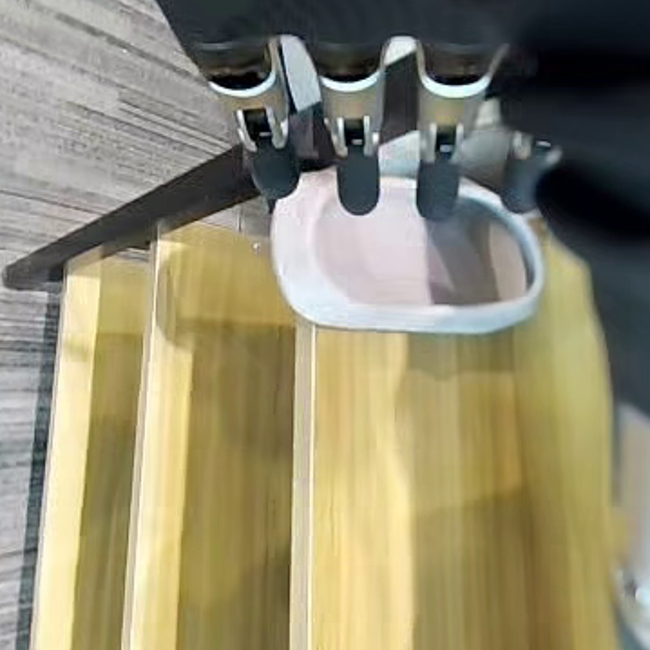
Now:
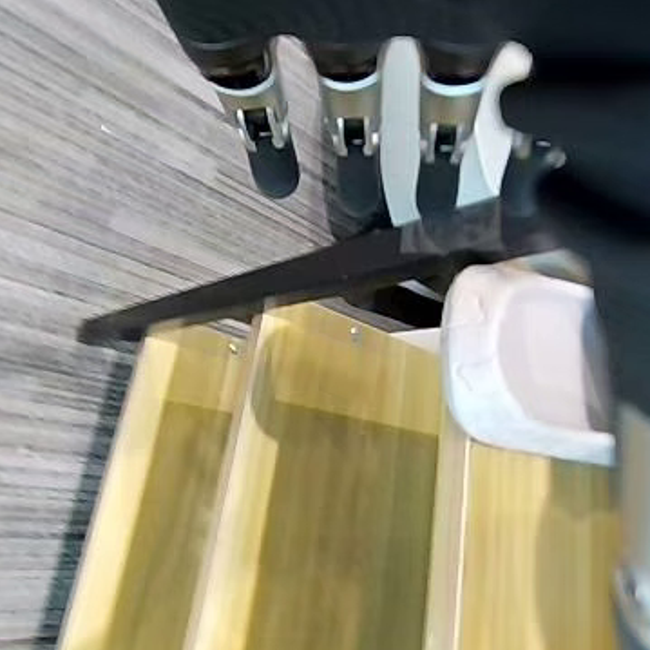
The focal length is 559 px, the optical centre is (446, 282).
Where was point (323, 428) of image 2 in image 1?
[236, 337]
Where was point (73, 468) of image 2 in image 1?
[25, 403]
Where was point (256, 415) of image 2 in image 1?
[163, 333]
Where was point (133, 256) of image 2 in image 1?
[45, 198]
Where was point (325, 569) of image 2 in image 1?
[256, 459]
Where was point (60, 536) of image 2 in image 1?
[28, 464]
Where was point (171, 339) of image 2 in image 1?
[92, 274]
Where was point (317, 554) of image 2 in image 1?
[247, 447]
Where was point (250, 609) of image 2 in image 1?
[186, 497]
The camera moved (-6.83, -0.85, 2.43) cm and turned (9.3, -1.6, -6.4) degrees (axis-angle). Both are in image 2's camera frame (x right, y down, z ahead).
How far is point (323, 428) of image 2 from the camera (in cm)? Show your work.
Same point in image 1: (236, 337)
Lens distortion: small
Without the rotation = (236, 337) rotated by (-9.3, 1.6, 6.4) degrees = (238, 406)
Shift in x = 238 - 323 = -85 px
Pixels from centre = 238 - 446 = -208 px
Depth = (focal length * move right - pixels from centre * move ahead) / shift = (559 * (-6.83) - (-208) * 2.43) / (-85) = (-3817.97 - (-505.44)) / (-85) = -3312.53 / (-85) = 39.0 cm
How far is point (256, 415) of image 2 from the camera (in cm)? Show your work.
Same point in image 1: (163, 333)
Lens distortion: small
Without the rotation = (163, 333) rotated by (-9.3, 1.6, 6.4) degrees = (167, 393)
Shift in x = 167 - 256 = -89 px
Pixels from centre = 167 - 446 = -279 px
Depth = (focal length * move right - pixels from centre * move ahead) / shift = (559 * (-6.83) - (-279) * 2.43) / (-89) = (-3817.97 - (-677.97)) / (-89) = -3140 / (-89) = 35.3 cm
